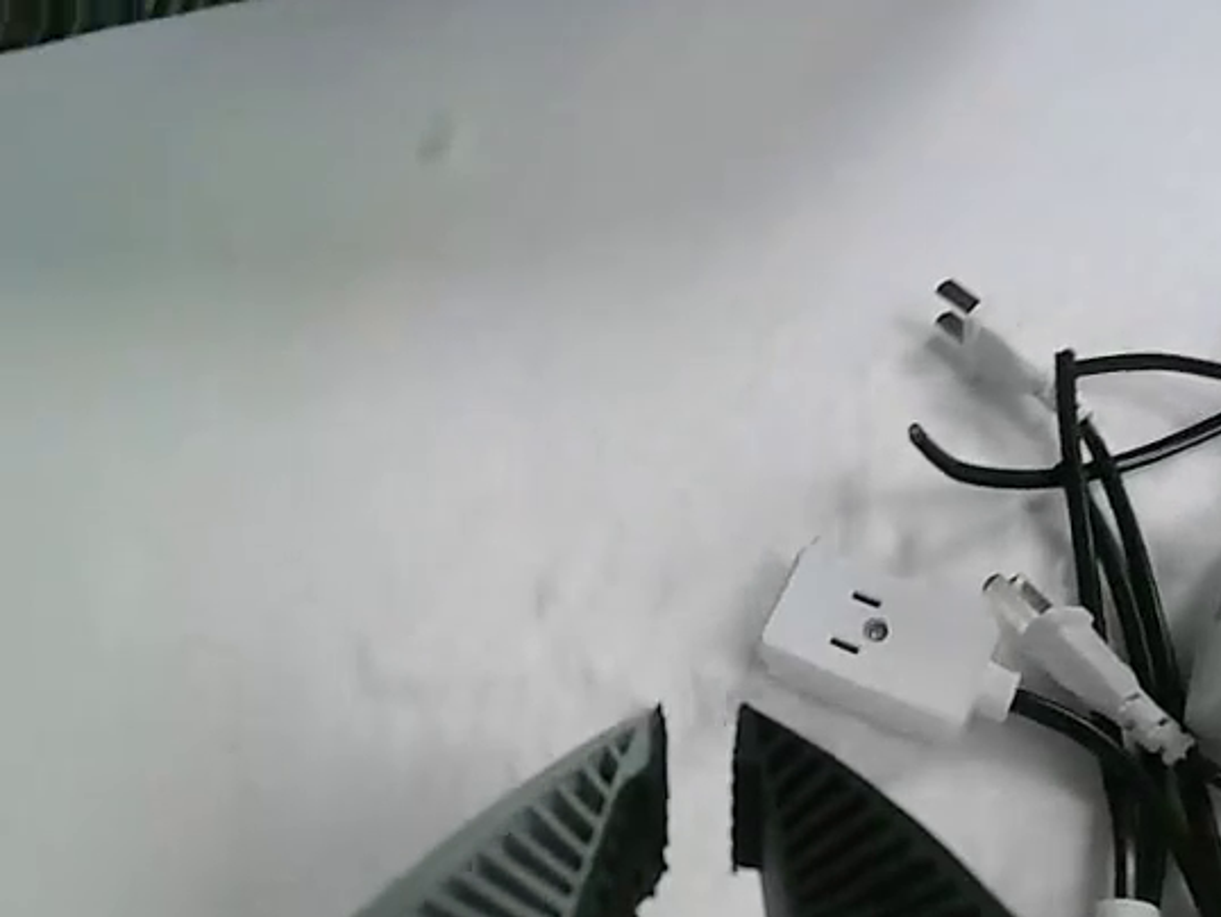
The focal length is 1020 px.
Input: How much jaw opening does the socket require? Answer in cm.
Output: About 3.3 cm.
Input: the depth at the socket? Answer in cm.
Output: The socket sits about 22.8 cm away.
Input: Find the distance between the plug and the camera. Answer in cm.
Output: The plug sits about 22.2 cm away.
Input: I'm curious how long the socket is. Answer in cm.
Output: Around 5.6 cm long.
